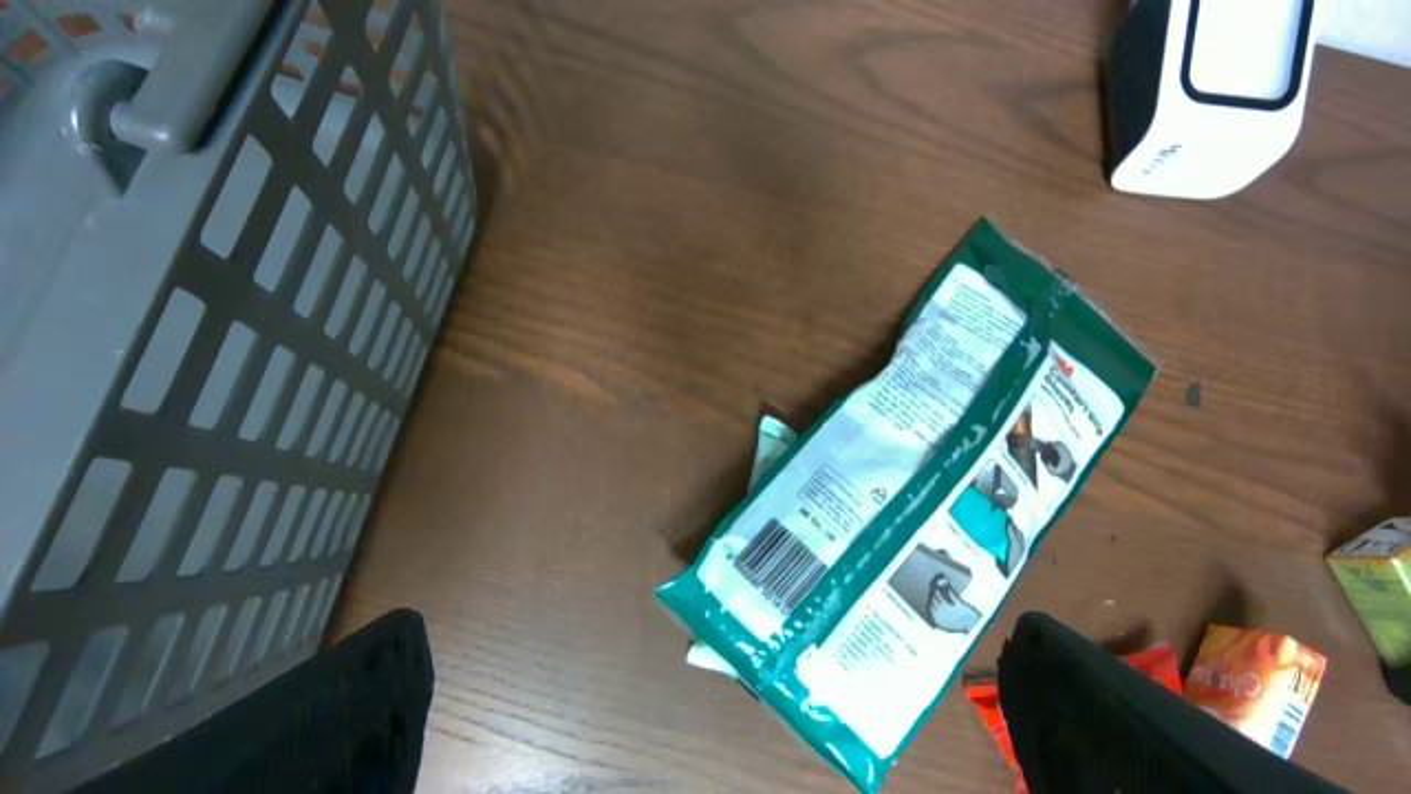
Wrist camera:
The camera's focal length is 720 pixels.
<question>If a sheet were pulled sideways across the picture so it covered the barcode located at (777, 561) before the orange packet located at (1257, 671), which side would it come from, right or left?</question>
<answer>Left.</answer>
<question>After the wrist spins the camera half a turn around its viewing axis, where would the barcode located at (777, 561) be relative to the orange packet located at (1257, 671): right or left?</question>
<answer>Right.</answer>
